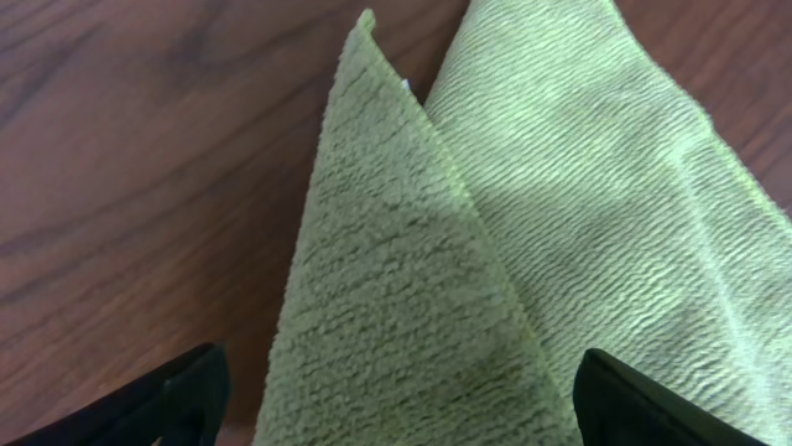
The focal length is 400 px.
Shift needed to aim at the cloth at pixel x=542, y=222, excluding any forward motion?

4.4 cm to the right, 1.9 cm up

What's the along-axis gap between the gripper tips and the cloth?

3.9 cm

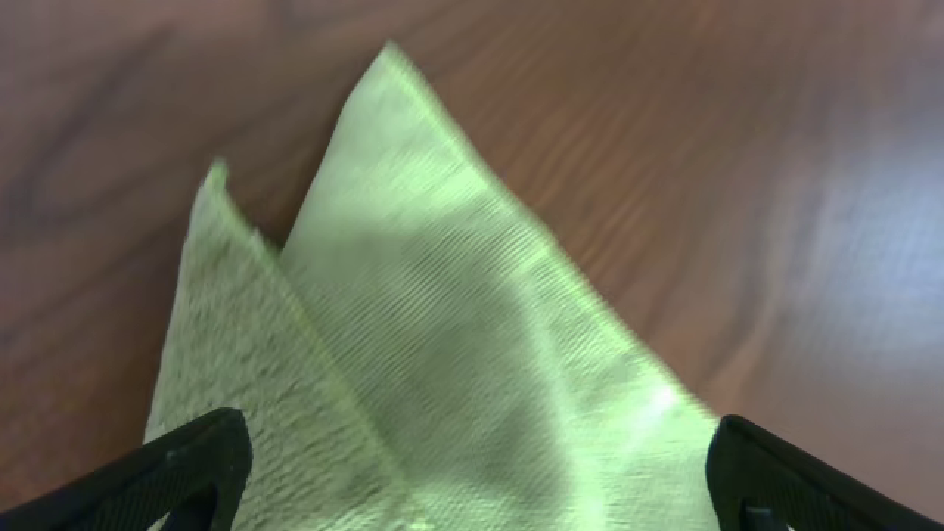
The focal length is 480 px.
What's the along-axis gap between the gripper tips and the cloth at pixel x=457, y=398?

5.5 cm

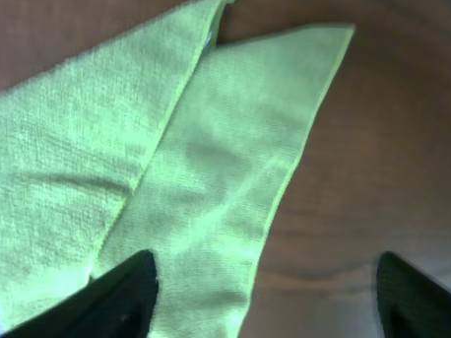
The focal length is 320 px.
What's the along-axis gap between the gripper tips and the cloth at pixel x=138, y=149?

11.4 cm

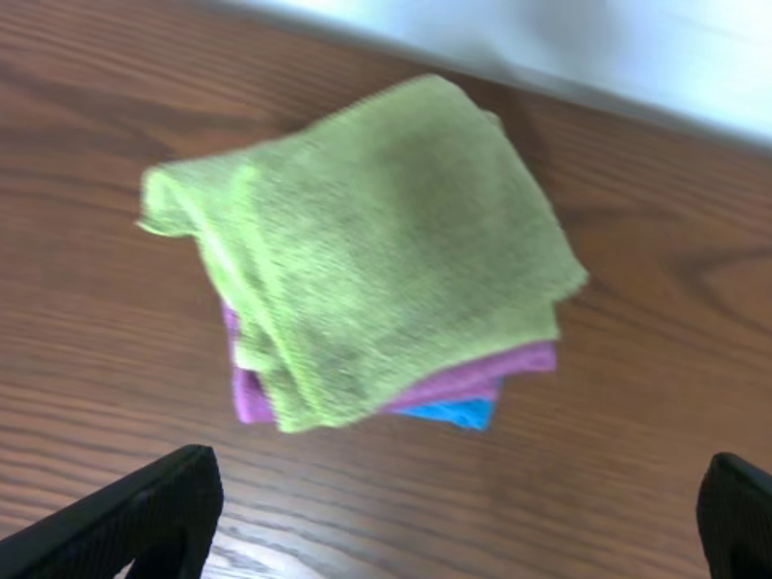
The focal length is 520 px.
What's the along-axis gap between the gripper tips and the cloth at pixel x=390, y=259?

14.2 cm

